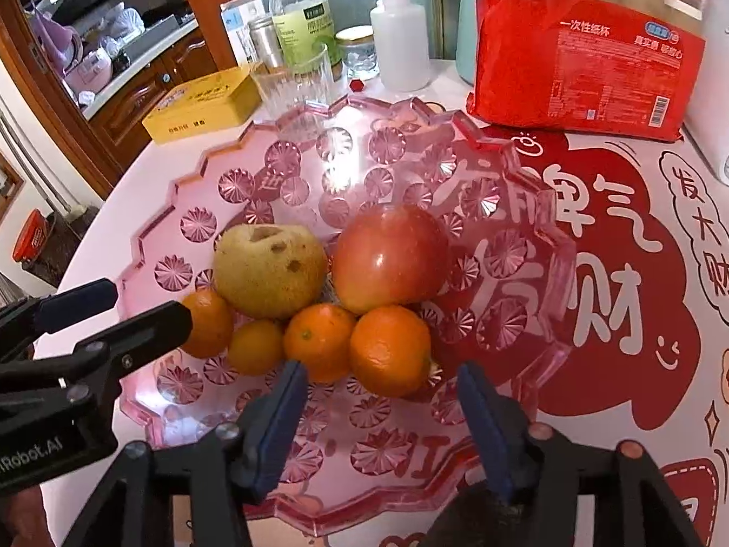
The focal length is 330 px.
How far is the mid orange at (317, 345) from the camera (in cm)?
18.0
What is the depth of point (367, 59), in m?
0.348
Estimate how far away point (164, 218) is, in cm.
20.5
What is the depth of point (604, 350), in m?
0.181
